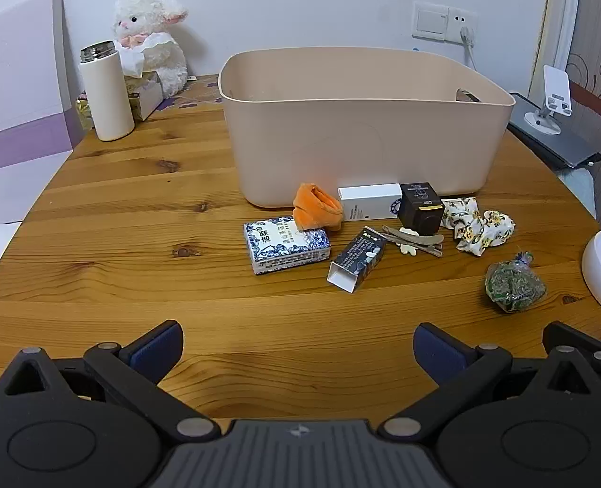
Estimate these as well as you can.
Please tell me the depth of the black cube box located at (x=421, y=207) as seen from the camera. Use metres. Just the number.
0.302

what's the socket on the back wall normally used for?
plugging in electrical devices

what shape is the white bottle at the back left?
tall cylinder

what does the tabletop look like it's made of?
It looks like wood, with visible grain and knots.

Please determine whether the spot at (x=177, y=390) is closer to the camera than the spot located at (x=120, y=234). (Y/N)
Y

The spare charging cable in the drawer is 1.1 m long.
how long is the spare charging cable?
The spare charging cable is 1.1 m long.

The beige plastic tub located at (x=365, y=121) or the white carton located at (x=368, y=201), farther from camera?
white carton

